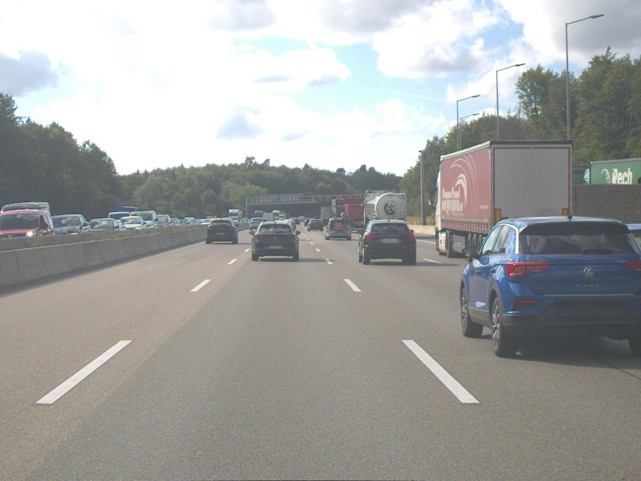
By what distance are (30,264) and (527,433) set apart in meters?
24.2

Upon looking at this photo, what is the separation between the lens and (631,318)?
13.2 meters

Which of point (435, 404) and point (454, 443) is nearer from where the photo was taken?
point (454, 443)

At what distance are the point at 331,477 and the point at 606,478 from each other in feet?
5.32

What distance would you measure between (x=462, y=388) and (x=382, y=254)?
32.2 meters

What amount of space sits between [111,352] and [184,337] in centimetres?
221

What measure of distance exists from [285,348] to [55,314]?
22.0 ft

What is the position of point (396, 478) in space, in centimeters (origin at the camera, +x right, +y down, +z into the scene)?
(45, 140, 814)

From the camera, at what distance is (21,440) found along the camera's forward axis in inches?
371

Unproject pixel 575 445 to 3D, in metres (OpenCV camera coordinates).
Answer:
(1.71, 1.37, 9.27)

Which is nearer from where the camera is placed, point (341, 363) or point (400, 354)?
point (341, 363)

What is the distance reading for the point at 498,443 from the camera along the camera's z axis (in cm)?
952

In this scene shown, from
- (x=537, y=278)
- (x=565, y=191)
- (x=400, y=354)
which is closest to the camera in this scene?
(x=537, y=278)

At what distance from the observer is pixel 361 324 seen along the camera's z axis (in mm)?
19805

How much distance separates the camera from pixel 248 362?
1477 centimetres

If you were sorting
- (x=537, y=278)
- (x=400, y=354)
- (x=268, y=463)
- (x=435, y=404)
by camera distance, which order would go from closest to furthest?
(x=268, y=463) < (x=435, y=404) < (x=537, y=278) < (x=400, y=354)

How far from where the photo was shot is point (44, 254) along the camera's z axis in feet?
114

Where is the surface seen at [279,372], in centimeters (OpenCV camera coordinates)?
(-41, 131, 1378)

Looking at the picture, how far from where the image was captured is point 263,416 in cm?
1070

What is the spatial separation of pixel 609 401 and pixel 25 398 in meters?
4.96

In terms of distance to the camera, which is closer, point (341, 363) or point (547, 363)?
point (547, 363)

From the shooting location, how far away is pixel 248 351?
15.8 metres

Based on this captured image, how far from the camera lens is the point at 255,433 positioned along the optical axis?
9.70 m
